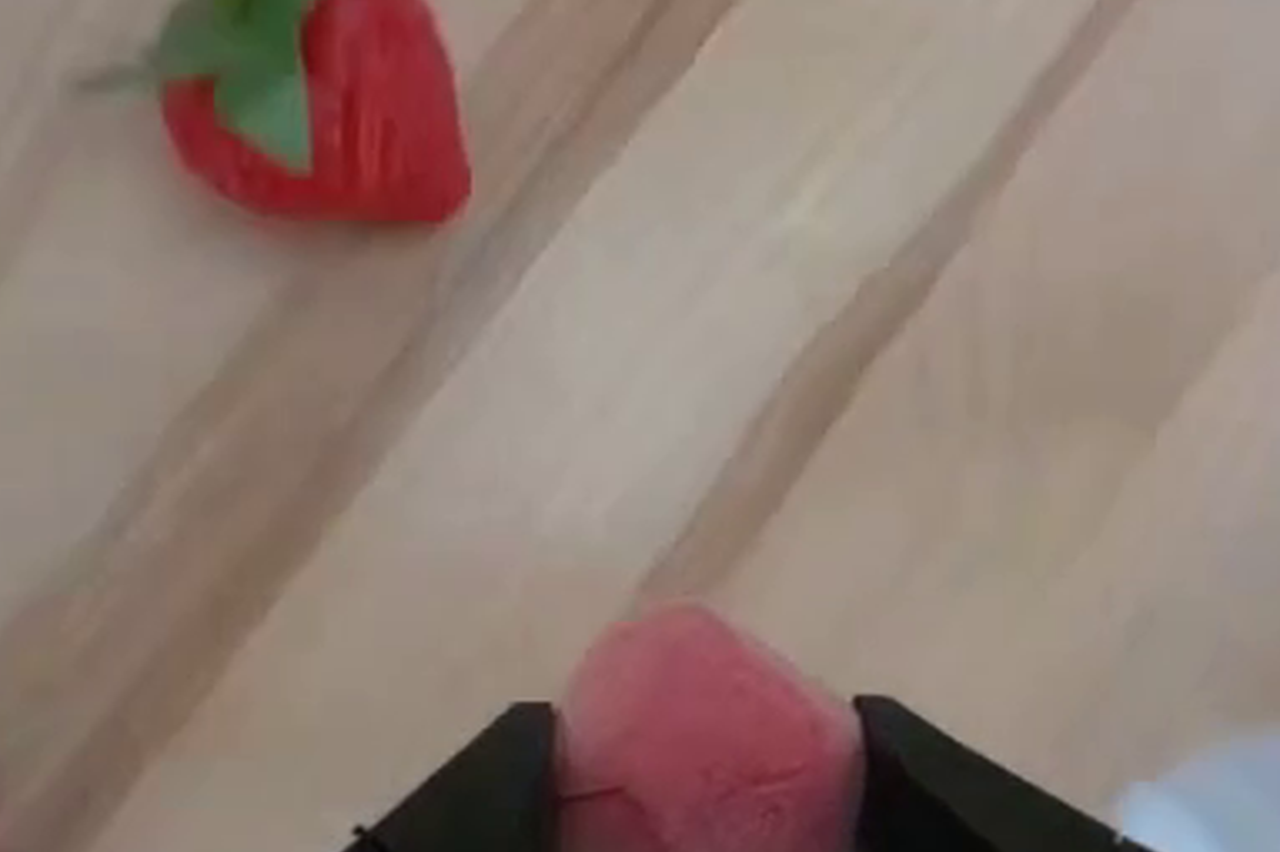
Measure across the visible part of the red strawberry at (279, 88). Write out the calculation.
Actual span ≈ 2.9 cm
Edge pixels: (162, 88), (452, 88)
Span in pixels = 452 − 162 = 290 px
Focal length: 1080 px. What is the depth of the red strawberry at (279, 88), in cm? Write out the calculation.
Depth = focal length × actual span ÷ span in pixels = 1080 × 2.9 ÷ 290 = 10.8 cm
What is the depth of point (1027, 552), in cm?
16.7
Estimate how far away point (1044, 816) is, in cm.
7.7
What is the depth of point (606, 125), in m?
0.140
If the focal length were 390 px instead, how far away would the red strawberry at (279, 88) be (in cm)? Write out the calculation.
Depth = focal length × actual span ÷ span in pixels = 390 × 2.9 ÷ 290 = 3.9 cm
